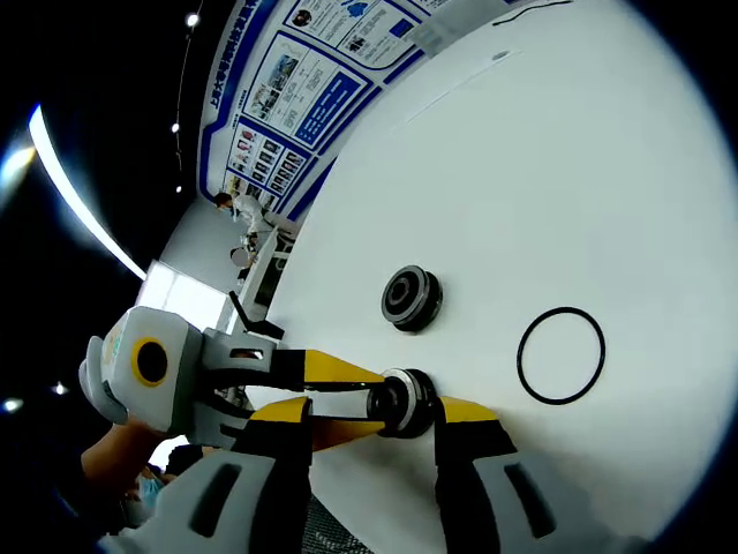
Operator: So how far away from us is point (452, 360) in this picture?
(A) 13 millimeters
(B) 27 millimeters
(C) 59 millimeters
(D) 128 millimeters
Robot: (D) 128 millimeters
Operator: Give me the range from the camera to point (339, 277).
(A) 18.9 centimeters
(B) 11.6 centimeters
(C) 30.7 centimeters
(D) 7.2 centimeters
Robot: (C) 30.7 centimeters
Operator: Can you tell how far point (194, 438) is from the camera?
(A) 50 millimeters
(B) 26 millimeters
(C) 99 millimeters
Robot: (C) 99 millimeters
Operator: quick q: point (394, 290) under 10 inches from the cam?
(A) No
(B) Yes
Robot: (B) Yes
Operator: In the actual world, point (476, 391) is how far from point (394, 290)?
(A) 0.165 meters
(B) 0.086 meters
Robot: (B) 0.086 meters
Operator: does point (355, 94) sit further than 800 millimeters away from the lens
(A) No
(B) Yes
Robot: (B) Yes
